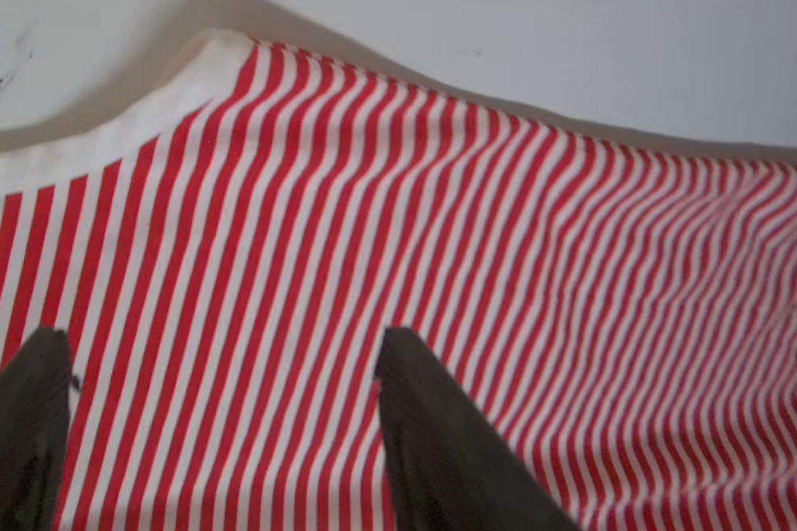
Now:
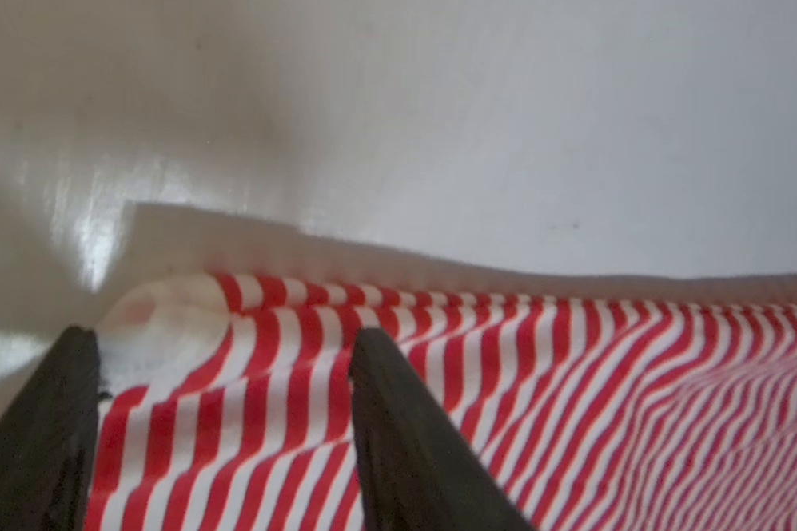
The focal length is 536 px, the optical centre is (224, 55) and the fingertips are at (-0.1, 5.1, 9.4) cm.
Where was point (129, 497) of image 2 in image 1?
[187, 186]
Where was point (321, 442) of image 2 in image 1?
[310, 174]
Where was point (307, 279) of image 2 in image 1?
[300, 49]
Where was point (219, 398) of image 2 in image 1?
[245, 122]
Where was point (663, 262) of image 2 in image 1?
[552, 98]
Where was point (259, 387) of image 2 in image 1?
[270, 122]
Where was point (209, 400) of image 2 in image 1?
[240, 122]
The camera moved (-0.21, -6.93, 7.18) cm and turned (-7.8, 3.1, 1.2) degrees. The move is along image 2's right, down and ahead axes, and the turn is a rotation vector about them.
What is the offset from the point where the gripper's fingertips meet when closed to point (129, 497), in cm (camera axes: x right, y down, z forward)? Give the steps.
Match in image 1: (187, 186)
Lens distortion: small
Corrected for the turn = (187, 186) rotated by (7.8, -3.1, -1.2) degrees = (161, 112)
Parallax in y = 112 − 497 = -385 px
Pixels from centre = 112 − 55 = 57 px
Depth = (focal length × move down − pixels from centre × move ahead) / parallax = (536 × (-6.93) − 57 × 7.18) / (-385) = (-3714.48 − 409.26) / (-385) = -4123.74 / (-385) = 10.7 cm
Right of the camera ≈ -1.9 cm
Down from the camera ≈ 8.3 cm
Offset = (right, down, depth) − fingertips = (-1.9, 8.3, 10.7) − (-0.1, 5.1, 9.4) = (-1.8, 3.2, 1.3) cm
Would the fingertips close on that exact spot? no
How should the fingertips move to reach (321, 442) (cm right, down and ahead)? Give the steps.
Match in image 1: (310, 174)
Lens distortion: small
Corrected for the turn = (310, 174) rotated by (7.8, -3.1, -1.2) degrees = (281, 97)
Parallax in y = 97 − 442 = -345 px
Pixels from centre = 97 − 55 = 42 px
Depth = (focal length × move down − pixels from centre × move ahead) / parallax = (536 × (-6.93) − 42 × 7.18) / (-345) = (-3714.48 − 301.56) / (-345) = -4016.04 / (-345) = 11.6 cm
Right of the camera ≈ 2.1 cm
Down from the camera ≈ 7.9 cm
Offset = (right, down, depth) − fingertips = (2.1, 7.9, 11.6) − (-0.1, 5.1, 9.4) = (2.2, 2.8, 2.2) cm
Would the fingertips close on that exact spot? no
